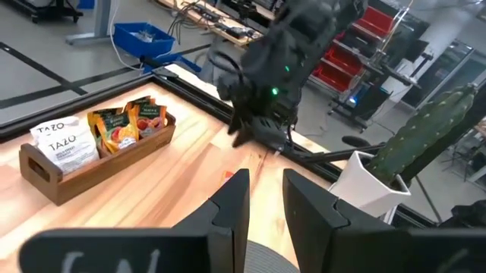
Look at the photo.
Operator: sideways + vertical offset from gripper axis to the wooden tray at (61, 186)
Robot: Left: 25.9 centimeters, down: 11.9 centimeters
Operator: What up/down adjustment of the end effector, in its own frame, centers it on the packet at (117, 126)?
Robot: Down: 6.8 centimeters
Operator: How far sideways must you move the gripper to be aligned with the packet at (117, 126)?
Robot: Left: 23.1 centimeters
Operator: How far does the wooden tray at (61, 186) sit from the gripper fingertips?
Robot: ~34.2 centimeters
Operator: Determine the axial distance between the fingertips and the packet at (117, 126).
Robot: ~30.5 centimeters
